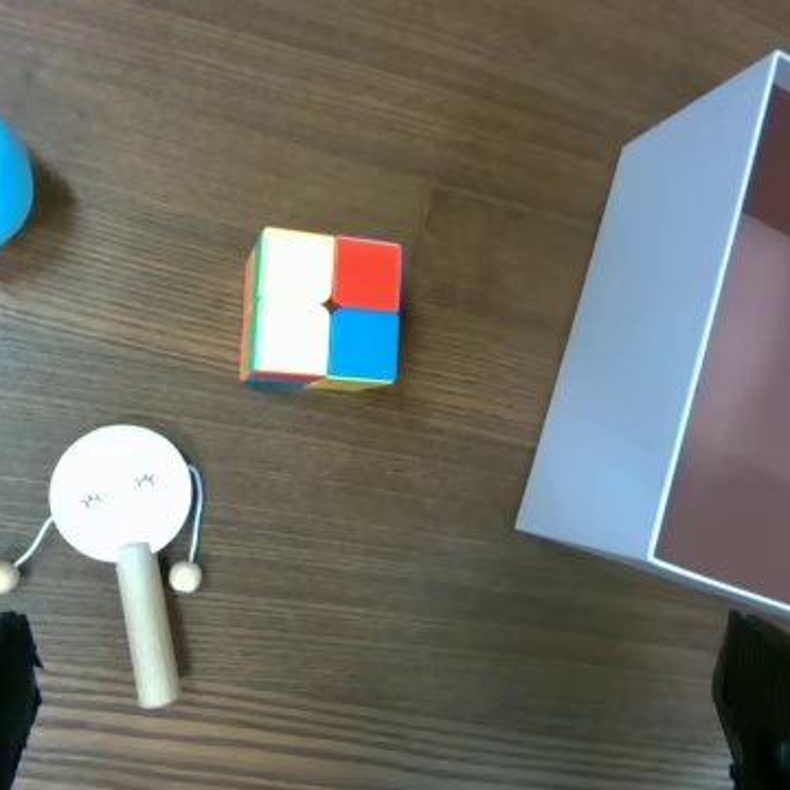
1. Determine if the colour cube seen at (321, 277) is positioned left of the end effector. (yes/no)
yes
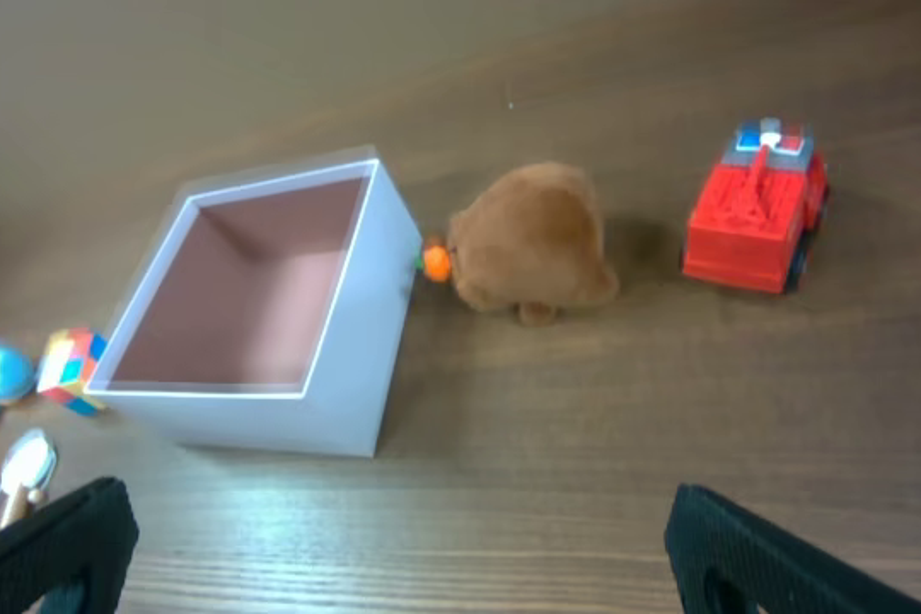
2. Determine if the brown teddy bear is positioned left of the end effector. (yes/no)
no
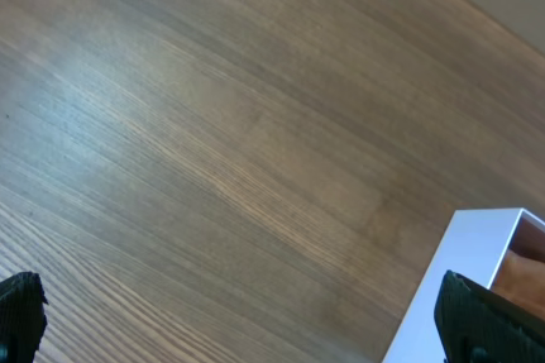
3. Determine if the brown plush is positioned left of the end effector. (yes/no)
no
